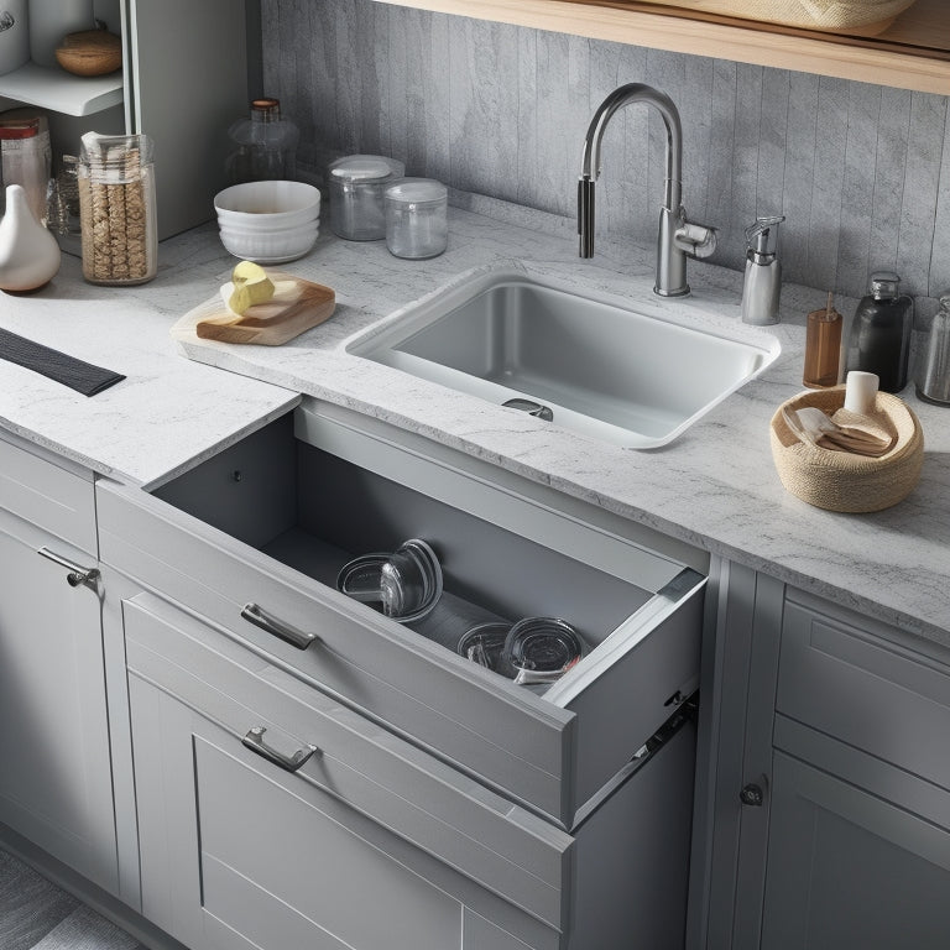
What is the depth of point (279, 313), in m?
1.985
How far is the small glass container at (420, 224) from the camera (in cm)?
220.3
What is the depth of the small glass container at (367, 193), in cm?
228.3
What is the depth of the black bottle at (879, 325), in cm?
179.6
